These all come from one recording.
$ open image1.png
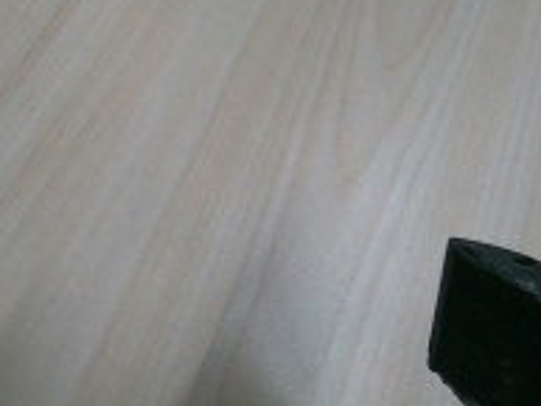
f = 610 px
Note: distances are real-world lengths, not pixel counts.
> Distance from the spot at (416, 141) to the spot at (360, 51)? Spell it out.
One inch
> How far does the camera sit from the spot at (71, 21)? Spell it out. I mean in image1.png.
Six inches
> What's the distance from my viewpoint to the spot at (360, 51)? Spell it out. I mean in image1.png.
Seven inches
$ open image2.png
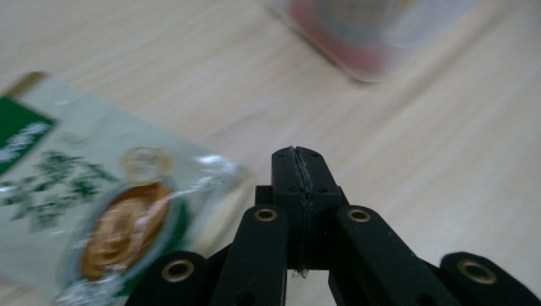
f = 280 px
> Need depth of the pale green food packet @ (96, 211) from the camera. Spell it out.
Six inches
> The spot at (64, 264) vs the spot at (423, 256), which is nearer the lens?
The spot at (64, 264)
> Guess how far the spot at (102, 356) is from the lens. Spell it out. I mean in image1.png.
Five inches
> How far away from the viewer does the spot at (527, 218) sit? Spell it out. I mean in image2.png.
Seven inches
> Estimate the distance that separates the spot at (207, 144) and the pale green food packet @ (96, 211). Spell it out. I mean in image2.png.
Three inches
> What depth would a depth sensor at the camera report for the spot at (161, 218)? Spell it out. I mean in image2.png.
Six inches
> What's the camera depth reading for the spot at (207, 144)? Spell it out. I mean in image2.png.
Eight inches
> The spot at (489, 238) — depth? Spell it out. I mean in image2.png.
Seven inches
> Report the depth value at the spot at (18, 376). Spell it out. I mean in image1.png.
Four inches
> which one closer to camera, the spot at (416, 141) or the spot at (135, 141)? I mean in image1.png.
The spot at (135, 141)
